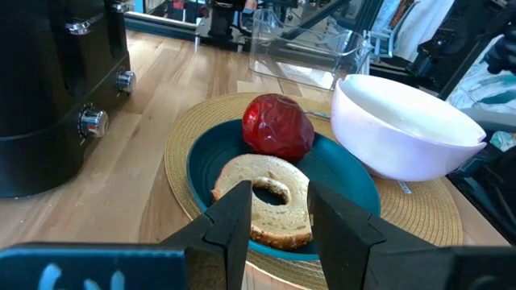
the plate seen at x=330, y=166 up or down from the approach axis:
Down
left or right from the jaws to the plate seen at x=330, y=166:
Right
